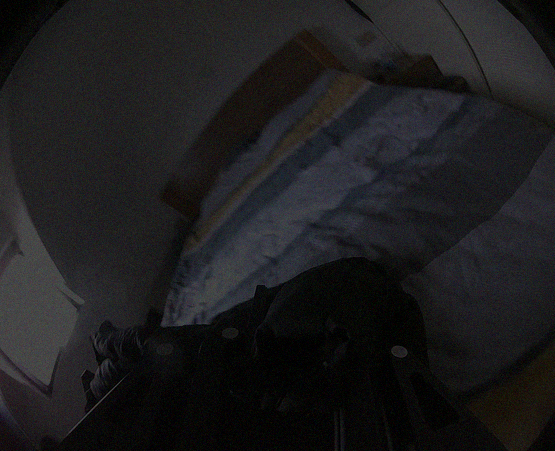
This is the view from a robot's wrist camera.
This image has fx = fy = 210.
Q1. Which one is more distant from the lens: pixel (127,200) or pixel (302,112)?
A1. pixel (127,200)

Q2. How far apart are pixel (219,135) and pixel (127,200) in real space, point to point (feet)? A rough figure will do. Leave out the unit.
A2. 4

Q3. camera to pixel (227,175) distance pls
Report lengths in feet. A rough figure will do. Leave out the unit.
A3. 5

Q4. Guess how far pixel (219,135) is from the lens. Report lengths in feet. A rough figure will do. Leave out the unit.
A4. 5

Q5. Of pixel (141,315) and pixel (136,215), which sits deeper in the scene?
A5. pixel (136,215)

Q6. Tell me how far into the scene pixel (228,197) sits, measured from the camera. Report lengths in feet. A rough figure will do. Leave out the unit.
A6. 5

